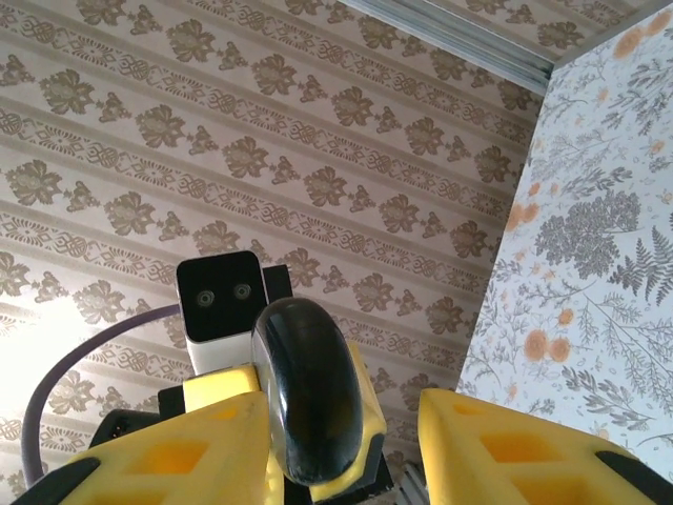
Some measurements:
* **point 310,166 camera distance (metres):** 0.67
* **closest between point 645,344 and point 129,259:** point 645,344
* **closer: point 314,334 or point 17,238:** point 314,334
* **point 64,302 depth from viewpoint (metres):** 0.61
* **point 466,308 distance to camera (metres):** 0.73
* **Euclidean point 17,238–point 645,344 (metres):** 0.79
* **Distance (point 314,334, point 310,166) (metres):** 0.60
